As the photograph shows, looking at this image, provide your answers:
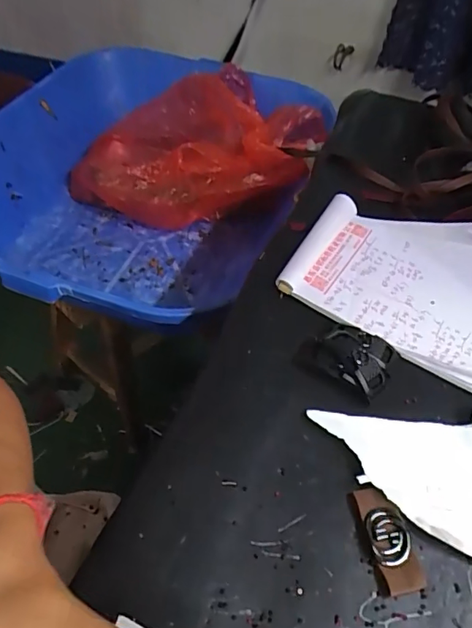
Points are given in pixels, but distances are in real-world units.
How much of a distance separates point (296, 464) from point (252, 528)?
5.4 centimetres

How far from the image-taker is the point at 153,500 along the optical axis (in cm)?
32.6

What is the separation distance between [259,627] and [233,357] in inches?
7.59

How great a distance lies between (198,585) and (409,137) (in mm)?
540

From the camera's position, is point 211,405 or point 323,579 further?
point 211,405

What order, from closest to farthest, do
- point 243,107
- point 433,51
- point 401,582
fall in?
point 401,582, point 243,107, point 433,51

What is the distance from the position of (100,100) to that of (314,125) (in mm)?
520

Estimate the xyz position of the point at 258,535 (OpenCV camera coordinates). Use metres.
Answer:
(0.014, 0.143, 0.318)

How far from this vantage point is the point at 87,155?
2.975ft

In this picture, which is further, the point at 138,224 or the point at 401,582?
the point at 138,224

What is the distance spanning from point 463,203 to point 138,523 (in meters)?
0.440

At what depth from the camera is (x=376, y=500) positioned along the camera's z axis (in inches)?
12.90

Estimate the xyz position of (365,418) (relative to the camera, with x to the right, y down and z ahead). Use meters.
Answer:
(0.096, 0.078, 0.366)

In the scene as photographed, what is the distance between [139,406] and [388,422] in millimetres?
673

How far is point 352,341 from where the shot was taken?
390 mm

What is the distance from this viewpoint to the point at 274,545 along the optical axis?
0.316 meters

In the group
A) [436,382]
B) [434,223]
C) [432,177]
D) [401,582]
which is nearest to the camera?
[401,582]

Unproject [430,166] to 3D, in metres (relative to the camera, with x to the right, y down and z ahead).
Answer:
(0.211, -0.161, 0.535)

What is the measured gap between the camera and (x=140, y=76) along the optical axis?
40.62 inches

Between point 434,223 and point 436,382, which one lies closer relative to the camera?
point 436,382

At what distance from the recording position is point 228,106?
2.738 feet

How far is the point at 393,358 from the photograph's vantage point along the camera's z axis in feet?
1.313

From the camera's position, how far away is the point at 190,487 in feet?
1.095
